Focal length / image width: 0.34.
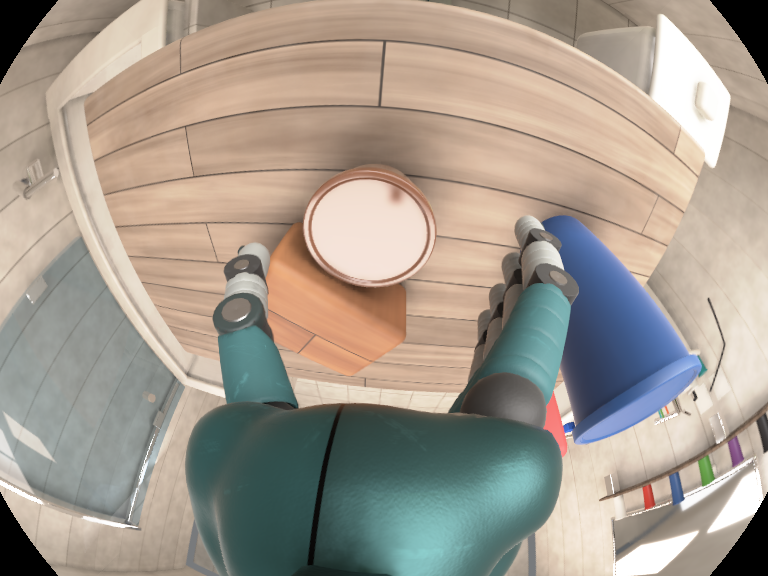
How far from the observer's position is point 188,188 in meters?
0.23

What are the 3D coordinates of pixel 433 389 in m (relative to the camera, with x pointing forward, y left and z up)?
(0.475, -0.096, -0.196)

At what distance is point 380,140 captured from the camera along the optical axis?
20.0 centimetres

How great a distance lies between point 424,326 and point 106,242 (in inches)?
75.32

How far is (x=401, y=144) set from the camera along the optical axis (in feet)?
0.66

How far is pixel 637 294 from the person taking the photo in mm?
126

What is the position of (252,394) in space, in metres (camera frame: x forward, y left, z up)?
(0.068, 0.040, -0.032)

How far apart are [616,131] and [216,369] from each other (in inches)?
105.33

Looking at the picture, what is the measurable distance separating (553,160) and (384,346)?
0.812ft

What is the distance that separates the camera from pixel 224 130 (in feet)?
0.62

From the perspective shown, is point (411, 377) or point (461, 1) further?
point (461, 1)

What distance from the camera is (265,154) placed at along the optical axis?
0.21 m

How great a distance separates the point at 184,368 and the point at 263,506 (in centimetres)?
266.9

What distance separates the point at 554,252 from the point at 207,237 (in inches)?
13.66

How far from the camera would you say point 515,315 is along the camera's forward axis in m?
0.07

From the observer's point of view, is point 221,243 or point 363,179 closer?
point 363,179

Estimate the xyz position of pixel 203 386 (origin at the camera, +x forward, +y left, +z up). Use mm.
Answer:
(1845, 1617, -883)

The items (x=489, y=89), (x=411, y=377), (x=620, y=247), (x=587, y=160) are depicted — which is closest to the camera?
(x=489, y=89)

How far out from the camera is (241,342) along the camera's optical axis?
0.08 meters

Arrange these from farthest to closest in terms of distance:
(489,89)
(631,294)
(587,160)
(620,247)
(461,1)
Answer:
(461,1)
(620,247)
(587,160)
(489,89)
(631,294)

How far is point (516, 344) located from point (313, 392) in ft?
10.27

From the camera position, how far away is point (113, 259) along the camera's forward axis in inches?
40.65
